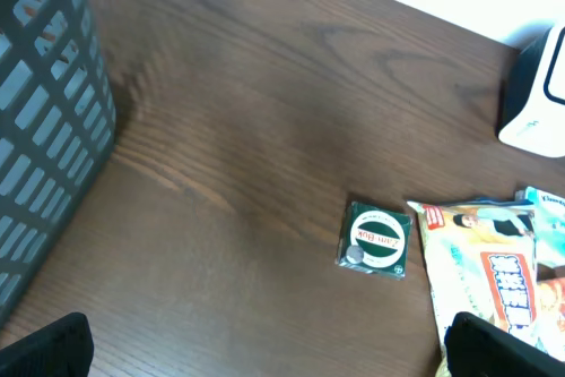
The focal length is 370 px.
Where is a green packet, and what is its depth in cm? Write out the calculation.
Pixel: (374, 230)
Endpoints: (342, 233), (407, 246)
Apparent size = √((407 − 342)² + (246 − 233)²) = 66 px
Physical size ≈ 6.5 cm
Distance = focal length × physical size / apparent size = 370 × 6.5 / 66 = 36.4 cm
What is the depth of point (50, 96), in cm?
22.1
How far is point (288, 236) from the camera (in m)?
0.38
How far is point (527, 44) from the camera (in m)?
0.47
